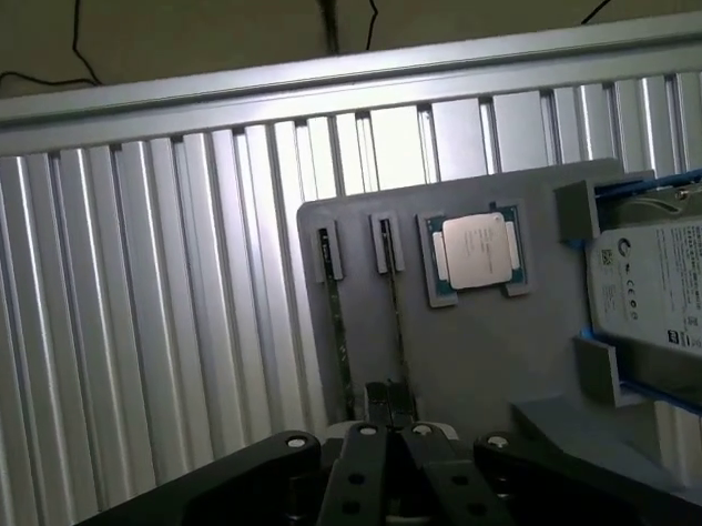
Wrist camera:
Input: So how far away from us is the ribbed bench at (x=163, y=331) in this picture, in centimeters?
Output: 28.0 cm
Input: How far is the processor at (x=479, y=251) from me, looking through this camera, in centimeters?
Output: 25.8 cm
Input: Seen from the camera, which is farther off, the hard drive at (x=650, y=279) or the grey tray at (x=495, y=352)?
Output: The grey tray
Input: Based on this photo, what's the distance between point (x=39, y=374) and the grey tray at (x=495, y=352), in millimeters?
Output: 294 mm
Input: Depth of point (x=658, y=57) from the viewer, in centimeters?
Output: 27.9 cm
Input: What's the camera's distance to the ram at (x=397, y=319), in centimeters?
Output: 27.0 cm
